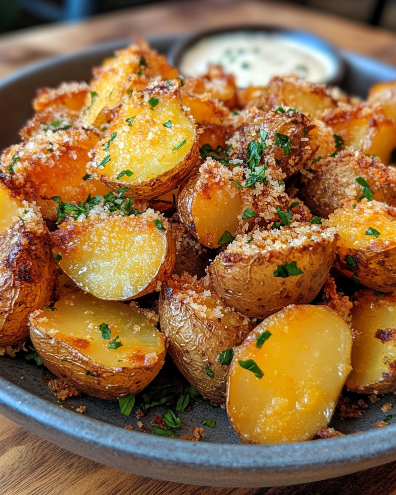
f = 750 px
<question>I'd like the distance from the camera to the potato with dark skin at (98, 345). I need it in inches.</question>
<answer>About 8.9 inches</answer>
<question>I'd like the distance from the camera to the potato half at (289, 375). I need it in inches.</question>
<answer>About 8.6 inches</answer>
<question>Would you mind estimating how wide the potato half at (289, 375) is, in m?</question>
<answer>About 0.032 meters</answer>
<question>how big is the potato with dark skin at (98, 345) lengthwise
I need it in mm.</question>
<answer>About 42 millimeters</answer>
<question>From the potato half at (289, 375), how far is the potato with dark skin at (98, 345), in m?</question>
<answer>About 0.057 meters</answer>
